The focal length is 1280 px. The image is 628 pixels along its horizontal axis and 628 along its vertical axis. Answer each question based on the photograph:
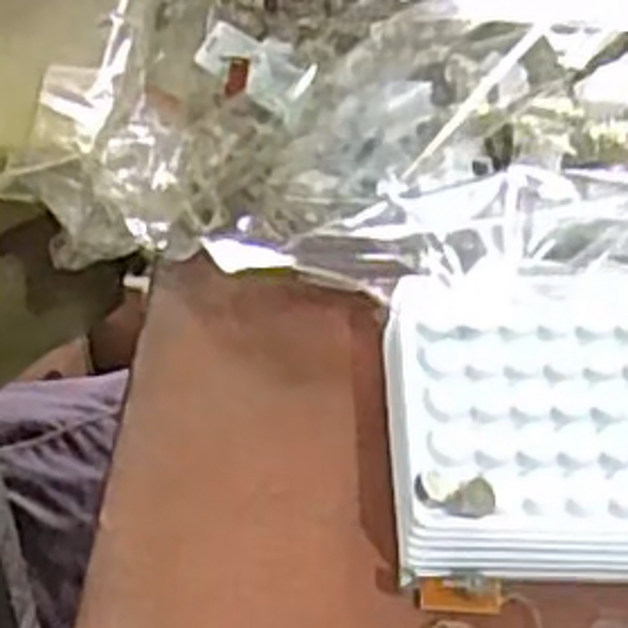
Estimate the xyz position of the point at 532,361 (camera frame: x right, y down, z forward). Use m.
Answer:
(0.065, 0.015, 0.394)

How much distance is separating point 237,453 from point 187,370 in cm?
3.8

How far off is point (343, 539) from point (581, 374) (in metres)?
0.086

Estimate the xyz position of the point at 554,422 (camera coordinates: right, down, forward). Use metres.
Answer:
(0.069, 0.032, 0.379)

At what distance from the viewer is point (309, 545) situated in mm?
379

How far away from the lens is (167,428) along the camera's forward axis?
1.331 feet

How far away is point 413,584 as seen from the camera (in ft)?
1.181

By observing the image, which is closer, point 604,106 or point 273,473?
point 273,473

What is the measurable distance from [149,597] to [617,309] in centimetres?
17.0

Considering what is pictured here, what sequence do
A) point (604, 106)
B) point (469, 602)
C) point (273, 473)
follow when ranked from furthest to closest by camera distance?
1. point (604, 106)
2. point (273, 473)
3. point (469, 602)

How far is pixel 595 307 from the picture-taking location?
410 millimetres

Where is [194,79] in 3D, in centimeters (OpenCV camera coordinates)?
(-4.8, -9.4, 52.1)

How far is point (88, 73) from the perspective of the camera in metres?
0.470

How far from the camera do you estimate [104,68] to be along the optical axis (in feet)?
1.556

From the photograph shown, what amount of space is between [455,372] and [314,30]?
0.623 feet

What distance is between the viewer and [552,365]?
1.289 feet

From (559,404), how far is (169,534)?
0.396 feet

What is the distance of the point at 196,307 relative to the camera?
0.443 meters

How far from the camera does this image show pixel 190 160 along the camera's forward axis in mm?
476

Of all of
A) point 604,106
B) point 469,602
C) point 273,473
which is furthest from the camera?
point 604,106

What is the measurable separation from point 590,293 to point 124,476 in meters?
0.157

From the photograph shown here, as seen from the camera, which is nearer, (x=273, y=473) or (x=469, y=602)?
(x=469, y=602)
